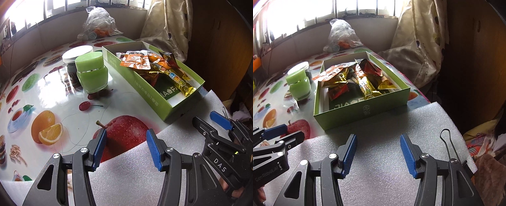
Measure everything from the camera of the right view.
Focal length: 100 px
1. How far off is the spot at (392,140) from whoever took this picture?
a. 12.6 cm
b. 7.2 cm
a
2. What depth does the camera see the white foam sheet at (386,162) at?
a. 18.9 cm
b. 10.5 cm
b
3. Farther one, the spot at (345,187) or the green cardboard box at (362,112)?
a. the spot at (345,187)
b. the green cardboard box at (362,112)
b
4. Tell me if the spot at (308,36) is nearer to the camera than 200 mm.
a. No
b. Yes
a
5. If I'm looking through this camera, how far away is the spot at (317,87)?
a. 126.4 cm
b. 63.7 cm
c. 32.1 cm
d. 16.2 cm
d
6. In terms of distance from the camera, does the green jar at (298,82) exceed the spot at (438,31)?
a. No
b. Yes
a
